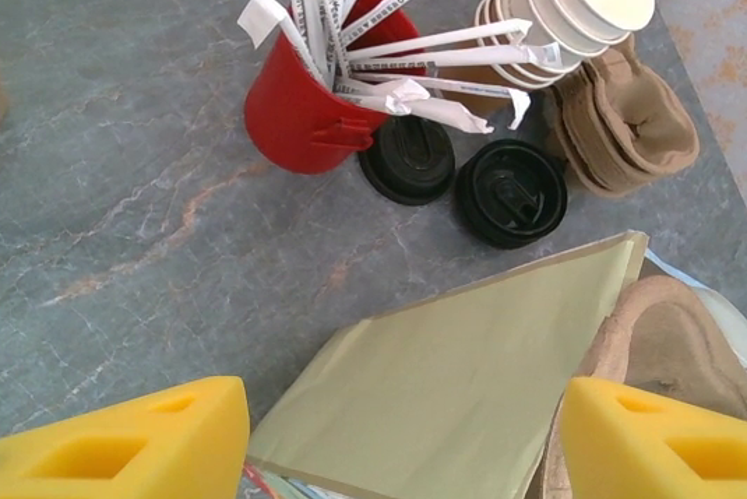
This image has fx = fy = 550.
Ranking the objects by how close they appear to the image's bottom edge, closest first, does the brown cup carrier located at (659, 344) rank above the red cup located at (306, 130)?
Yes.
Which edge should a side-to-side scan start from, left or right, if the brown cup carrier located at (659, 344) is meant to come ahead of the red cup located at (306, 130)?
Right.
If this photo were turned upside down, would the brown cup carrier located at (659, 344) show up to the left or right of the red cup located at (306, 130)?
Left.
